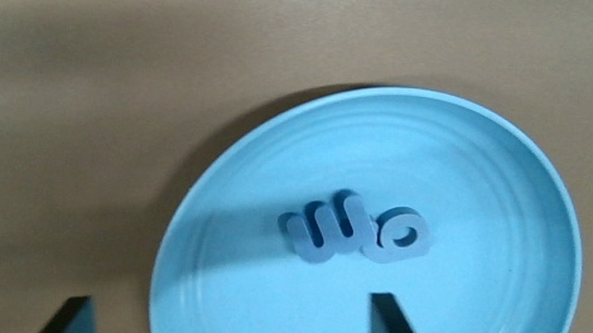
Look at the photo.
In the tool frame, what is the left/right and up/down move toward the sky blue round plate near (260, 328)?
The move is 0.9 cm to the right and 4.6 cm down.

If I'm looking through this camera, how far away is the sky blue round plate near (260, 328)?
Roughly 23.5 cm.

